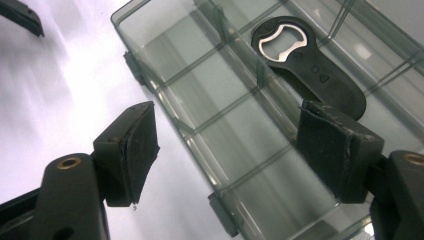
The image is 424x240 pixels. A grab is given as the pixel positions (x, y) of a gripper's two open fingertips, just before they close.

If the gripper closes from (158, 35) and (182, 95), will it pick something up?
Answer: No

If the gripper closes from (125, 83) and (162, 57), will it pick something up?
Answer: Yes

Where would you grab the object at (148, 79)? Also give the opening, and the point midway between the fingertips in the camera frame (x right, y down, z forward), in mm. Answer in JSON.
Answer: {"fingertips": [[130, 88], [164, 65]], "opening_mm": 34, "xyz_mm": [-54, -36, 182]}

